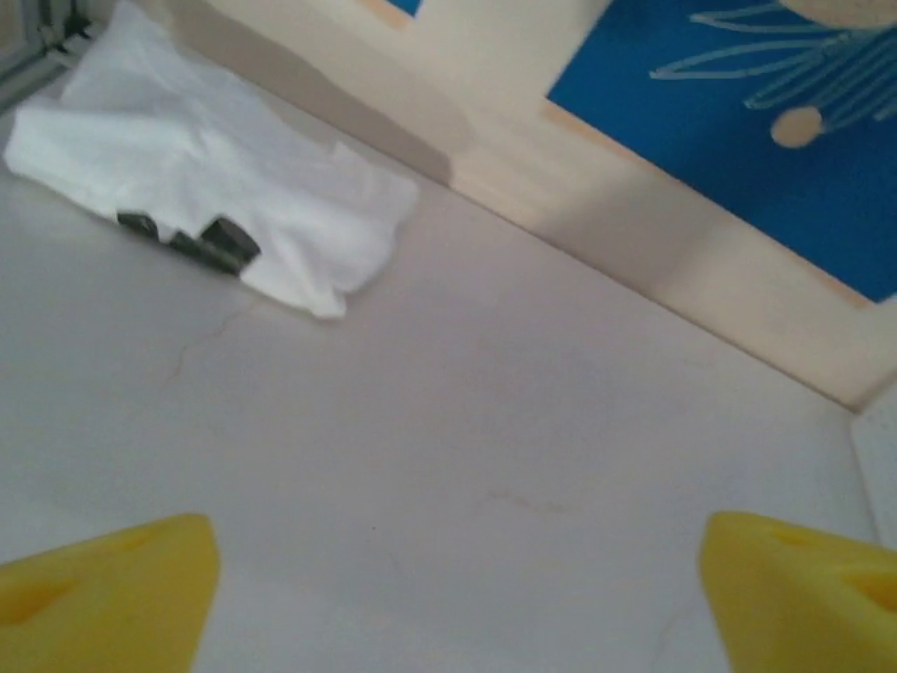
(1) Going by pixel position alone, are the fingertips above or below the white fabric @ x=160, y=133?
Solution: In the image, the fingertips are below the white fabric @ x=160, y=133.
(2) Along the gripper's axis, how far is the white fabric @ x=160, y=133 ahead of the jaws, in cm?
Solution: Something like 30.2 centimeters.
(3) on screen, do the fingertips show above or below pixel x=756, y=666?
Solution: The fingertips appear above pixel x=756, y=666 in the frame.
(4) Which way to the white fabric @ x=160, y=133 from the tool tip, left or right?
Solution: Left, no doubt.
